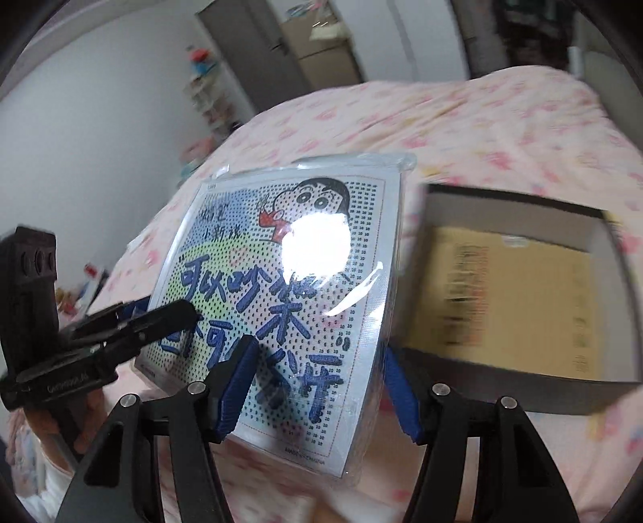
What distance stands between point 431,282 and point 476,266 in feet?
0.232

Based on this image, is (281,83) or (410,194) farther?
(281,83)

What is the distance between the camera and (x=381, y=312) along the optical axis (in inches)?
4.55

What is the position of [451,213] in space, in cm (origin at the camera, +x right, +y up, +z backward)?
(19.6, 9.1, -32.3)

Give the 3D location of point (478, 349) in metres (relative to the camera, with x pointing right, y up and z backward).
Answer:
(0.179, -0.083, -0.228)

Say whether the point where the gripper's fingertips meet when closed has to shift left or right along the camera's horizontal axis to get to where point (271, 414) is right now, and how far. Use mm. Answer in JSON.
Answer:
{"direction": "left", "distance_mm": 26}

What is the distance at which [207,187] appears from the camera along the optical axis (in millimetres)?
190

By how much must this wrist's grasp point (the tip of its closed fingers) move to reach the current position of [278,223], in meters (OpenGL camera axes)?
(-0.026, 0.068, -0.020)

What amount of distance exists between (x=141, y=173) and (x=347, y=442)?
2399 millimetres

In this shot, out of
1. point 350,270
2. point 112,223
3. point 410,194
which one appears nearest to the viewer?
point 350,270

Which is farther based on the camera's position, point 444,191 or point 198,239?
point 444,191

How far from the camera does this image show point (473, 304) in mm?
260

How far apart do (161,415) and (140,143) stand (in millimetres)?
2446

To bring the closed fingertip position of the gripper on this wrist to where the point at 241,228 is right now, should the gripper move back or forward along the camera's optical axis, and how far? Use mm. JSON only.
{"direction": "forward", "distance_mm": 29}

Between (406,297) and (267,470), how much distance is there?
288 mm

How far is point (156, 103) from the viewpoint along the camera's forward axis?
151.4 cm

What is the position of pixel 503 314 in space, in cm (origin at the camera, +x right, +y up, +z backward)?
(22.1, -4.7, -23.4)

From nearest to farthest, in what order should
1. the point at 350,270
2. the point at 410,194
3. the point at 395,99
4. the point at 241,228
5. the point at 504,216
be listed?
the point at 350,270 → the point at 241,228 → the point at 504,216 → the point at 410,194 → the point at 395,99

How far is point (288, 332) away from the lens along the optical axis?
124 millimetres

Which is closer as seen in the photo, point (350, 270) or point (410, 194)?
point (350, 270)

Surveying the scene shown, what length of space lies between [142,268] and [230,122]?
2168mm

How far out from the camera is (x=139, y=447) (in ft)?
0.149

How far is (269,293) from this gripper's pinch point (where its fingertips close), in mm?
39

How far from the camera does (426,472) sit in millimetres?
43

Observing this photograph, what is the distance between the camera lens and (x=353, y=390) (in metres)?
0.107

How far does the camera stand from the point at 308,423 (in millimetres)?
106

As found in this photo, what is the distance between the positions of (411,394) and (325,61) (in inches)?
85.48
